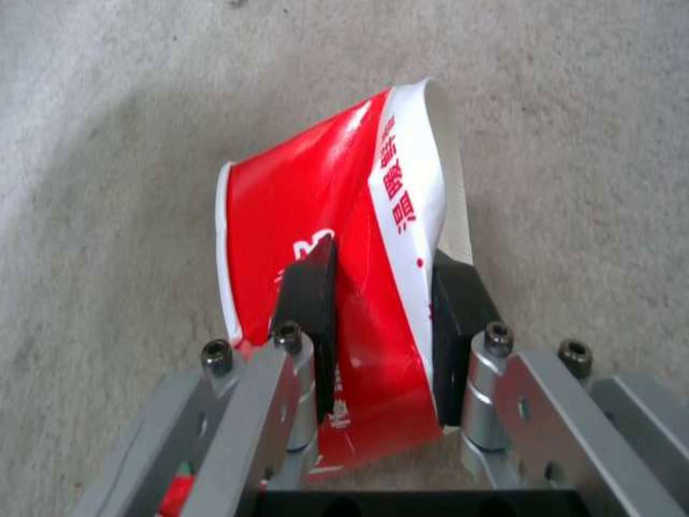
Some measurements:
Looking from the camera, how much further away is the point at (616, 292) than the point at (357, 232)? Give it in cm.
~3.9cm
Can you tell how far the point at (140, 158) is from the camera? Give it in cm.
~30.2cm
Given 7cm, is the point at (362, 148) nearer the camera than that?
no
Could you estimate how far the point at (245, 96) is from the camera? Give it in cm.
~28.9cm
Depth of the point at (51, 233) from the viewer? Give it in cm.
~29.3cm
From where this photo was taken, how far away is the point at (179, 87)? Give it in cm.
~31.1cm
